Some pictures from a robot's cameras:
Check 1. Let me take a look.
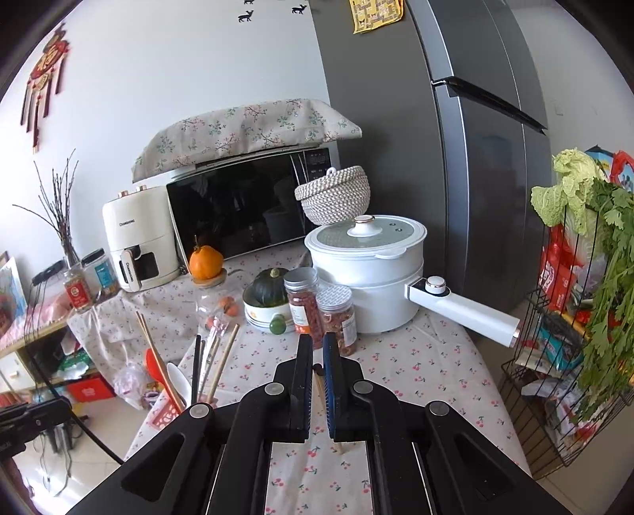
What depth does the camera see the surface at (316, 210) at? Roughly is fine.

Approx. 503 mm

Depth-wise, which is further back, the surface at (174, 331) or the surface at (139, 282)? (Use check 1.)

The surface at (174, 331)

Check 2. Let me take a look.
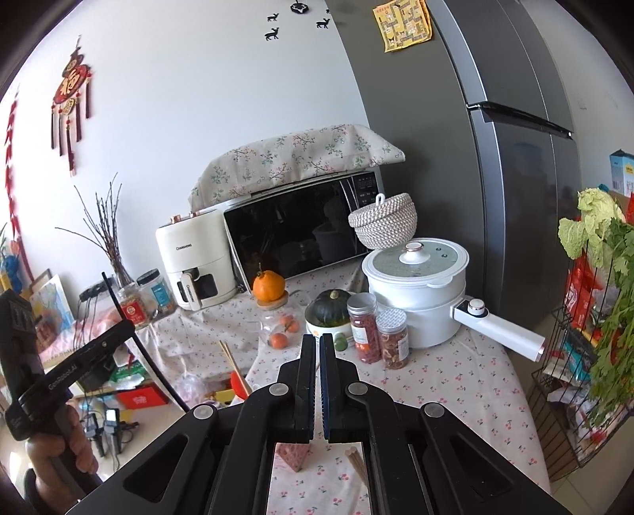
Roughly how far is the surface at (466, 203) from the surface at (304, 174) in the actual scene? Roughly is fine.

Approx. 449 mm

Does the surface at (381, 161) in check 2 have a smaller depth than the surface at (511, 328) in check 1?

No

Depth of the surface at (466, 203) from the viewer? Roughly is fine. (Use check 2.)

Approx. 557 mm

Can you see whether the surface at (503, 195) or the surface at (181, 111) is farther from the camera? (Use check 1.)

The surface at (181, 111)

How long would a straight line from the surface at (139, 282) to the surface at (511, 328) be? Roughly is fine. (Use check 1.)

Approx. 812 mm

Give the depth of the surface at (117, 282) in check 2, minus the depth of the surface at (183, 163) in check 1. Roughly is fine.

341 mm

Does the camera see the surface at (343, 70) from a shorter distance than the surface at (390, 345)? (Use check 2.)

No

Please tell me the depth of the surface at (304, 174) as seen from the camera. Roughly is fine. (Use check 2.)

Approx. 601 mm

